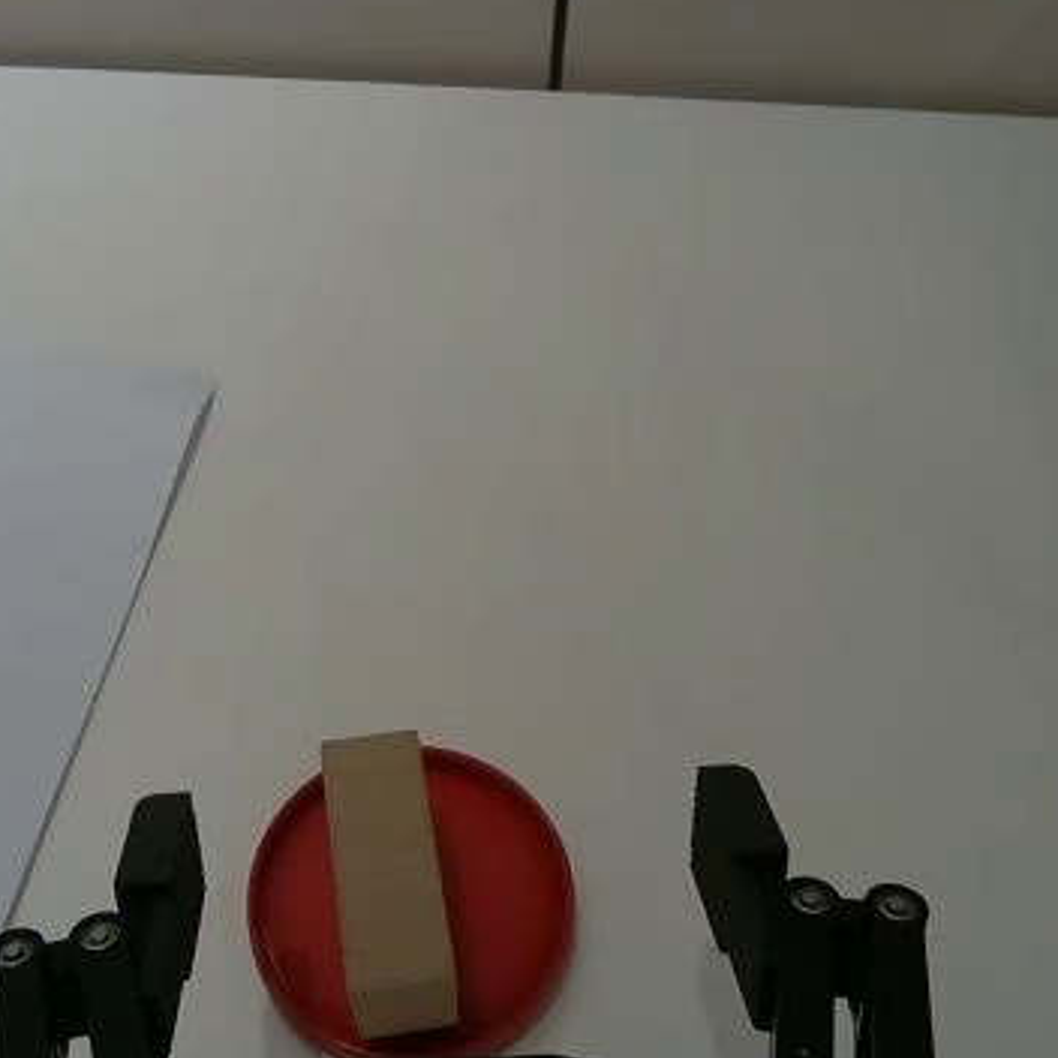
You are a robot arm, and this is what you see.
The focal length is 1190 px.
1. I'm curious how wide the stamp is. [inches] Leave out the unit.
0.7
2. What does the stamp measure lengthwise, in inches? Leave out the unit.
2.0
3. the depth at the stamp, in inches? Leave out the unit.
7.9
